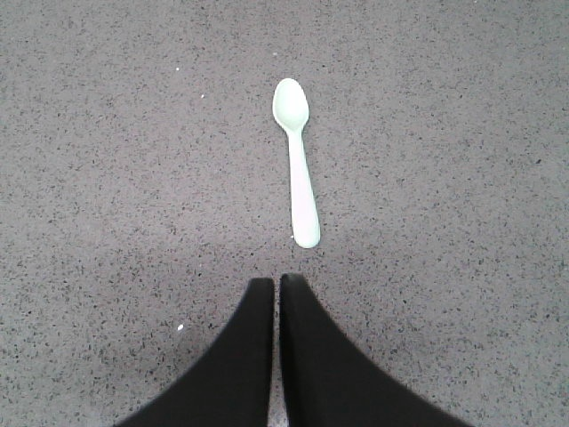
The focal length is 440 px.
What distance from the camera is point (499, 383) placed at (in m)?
0.325

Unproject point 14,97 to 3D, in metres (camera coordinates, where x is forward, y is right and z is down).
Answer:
(0.399, -0.235, -0.087)

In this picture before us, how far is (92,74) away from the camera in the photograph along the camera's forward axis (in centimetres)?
41.3

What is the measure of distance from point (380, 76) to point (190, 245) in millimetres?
244

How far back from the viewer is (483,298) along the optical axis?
0.349 m

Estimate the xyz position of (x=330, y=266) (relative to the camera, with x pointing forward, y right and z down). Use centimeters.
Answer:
(35.2, 4.5, 5.8)

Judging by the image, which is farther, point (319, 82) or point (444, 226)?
point (319, 82)

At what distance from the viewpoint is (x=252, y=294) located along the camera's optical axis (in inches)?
4.20

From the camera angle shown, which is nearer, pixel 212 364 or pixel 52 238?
pixel 212 364

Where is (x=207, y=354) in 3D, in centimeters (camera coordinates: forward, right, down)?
(7.9, -1.2, 2.9)

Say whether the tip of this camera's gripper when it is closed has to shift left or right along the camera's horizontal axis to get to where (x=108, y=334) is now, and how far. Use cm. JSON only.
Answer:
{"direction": "left", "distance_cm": 12.1}

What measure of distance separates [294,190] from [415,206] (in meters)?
0.105

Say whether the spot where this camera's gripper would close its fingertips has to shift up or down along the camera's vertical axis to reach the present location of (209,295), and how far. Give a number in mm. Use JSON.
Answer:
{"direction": "down", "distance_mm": 48}

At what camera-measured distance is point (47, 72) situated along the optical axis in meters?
0.411

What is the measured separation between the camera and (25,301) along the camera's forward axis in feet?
1.081

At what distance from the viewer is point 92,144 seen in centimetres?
38.4

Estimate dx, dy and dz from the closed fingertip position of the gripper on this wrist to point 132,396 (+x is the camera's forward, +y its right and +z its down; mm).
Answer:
(188, -100, 111)

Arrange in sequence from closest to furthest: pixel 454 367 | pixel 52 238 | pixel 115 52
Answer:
pixel 454 367 < pixel 52 238 < pixel 115 52

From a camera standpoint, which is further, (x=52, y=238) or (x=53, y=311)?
(x=52, y=238)

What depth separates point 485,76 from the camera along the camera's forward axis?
43.8 centimetres

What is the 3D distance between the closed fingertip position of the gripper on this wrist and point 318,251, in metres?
0.240

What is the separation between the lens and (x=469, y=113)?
0.420 meters

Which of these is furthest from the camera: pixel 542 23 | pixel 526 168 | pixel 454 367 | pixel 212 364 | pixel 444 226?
pixel 542 23

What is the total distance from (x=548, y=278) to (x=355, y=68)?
252mm

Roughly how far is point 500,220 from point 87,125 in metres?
0.369

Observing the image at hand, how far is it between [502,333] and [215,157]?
27.0 cm

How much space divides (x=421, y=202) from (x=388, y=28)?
0.196 m
